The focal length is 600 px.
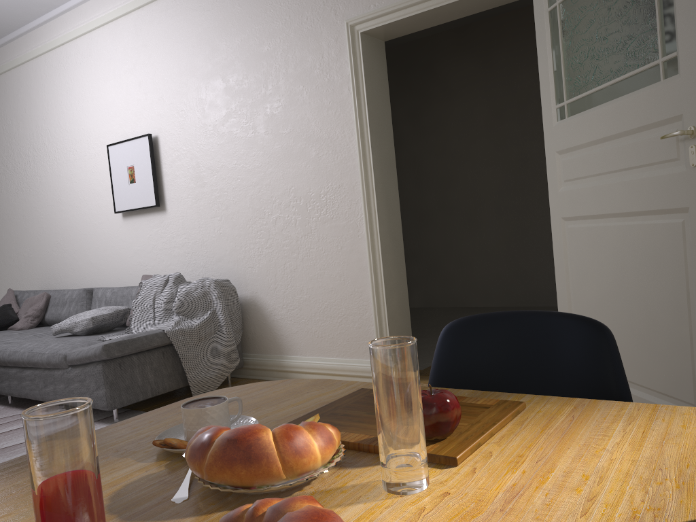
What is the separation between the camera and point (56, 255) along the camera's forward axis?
5783 millimetres

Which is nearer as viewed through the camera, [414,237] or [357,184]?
[357,184]

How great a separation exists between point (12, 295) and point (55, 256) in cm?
52

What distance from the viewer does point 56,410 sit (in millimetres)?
459

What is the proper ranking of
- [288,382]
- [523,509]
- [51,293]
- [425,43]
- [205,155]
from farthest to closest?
[425,43] > [51,293] > [205,155] > [288,382] > [523,509]

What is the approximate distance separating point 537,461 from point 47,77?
6193 mm

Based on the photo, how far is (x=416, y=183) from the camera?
734 cm

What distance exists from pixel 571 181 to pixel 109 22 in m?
4.09

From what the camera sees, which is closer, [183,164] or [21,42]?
[183,164]

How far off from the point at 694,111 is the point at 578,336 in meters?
1.29

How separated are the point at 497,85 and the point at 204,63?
3.49m

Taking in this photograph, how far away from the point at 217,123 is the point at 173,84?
570mm

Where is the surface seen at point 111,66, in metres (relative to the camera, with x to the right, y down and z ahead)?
(-2.16, -1.62, 5.01)

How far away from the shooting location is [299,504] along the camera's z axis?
0.42 meters

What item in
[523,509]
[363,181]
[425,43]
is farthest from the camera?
[425,43]

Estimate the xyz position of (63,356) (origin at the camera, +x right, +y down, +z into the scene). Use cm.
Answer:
(-188, 58, 366)

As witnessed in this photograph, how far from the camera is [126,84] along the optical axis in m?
4.92

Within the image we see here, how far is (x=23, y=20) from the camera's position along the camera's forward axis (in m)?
5.49

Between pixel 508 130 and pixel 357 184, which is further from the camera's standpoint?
pixel 508 130

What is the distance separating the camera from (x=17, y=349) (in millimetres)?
4065

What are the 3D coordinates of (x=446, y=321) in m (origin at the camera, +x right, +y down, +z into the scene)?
(0.77, 0.62, 6.19)

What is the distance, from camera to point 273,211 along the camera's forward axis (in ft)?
13.6

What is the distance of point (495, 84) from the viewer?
21.8 feet
